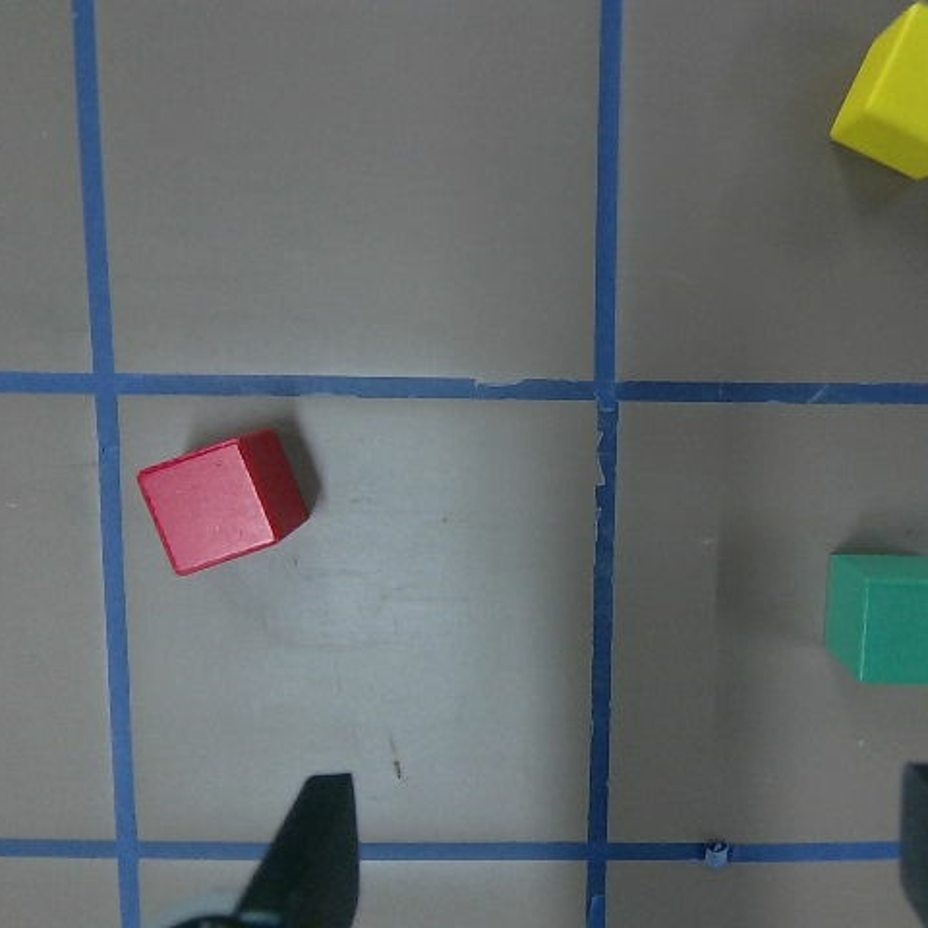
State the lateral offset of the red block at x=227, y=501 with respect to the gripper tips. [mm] Approximately 153 mm to the left.
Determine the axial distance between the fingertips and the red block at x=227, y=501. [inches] Around 8.8 in forward.
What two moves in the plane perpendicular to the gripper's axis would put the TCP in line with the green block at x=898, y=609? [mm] Go 139 mm to the right and 33 mm down.
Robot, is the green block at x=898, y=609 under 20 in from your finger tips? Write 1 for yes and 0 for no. 1
